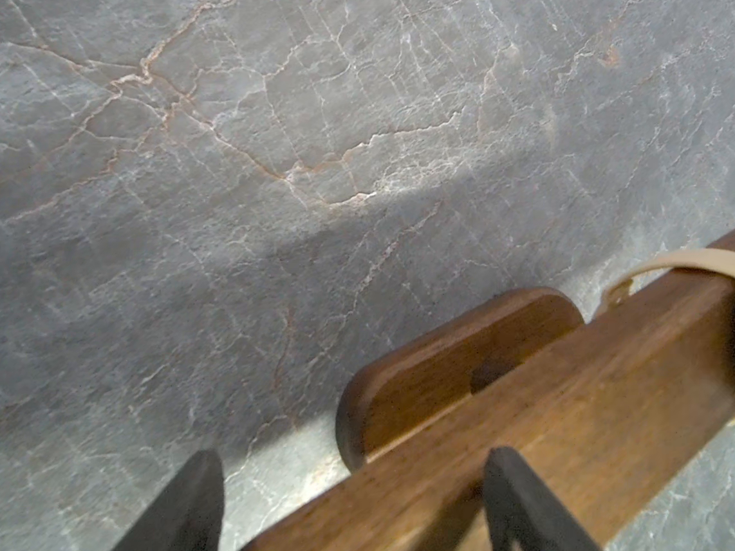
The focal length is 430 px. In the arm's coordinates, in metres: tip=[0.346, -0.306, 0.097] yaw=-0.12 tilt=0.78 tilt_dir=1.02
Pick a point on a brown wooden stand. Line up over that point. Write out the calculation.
Brown wooden stand: at (616, 403)
Spot straight below the gripper: (345, 475)
Gap right in the picture ≈ 0.074 m
Gap up in the picture ≈ 0.011 m
Picture right, in the arm's axes = (cos(yaw), sin(yaw)) = (cos(-0.12), sin(-0.12)) = (0.993, -0.120)
Picture up, in the arm's axes = (-sin(yaw), cos(yaw)) = (0.120, 0.993)
Move = gap right · picture right + gap up · picture up = 0.074 · (0.993, -0.120) + 0.011 · (0.120, 0.993) = (0.075, 0.002) m
New position = tip + move = (0.346, -0.306) + (0.075, 0.002) = (0.421, -0.304) m
Length of the move = √(0.075² + 0.002²) = 0.075 m
Lined up before the move (within 0.02 m)? 0.075 ≥ 0.02, so no
